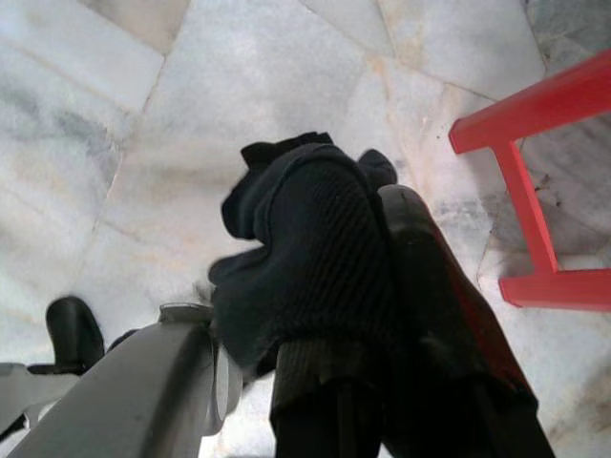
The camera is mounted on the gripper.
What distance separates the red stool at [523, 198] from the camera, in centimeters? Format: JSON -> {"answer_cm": 56.8}
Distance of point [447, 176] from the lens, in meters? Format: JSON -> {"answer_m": 0.660}
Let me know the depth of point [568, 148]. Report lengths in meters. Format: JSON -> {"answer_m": 0.678}
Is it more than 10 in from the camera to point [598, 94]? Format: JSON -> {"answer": true}
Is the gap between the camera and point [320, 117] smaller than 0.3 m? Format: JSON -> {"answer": false}
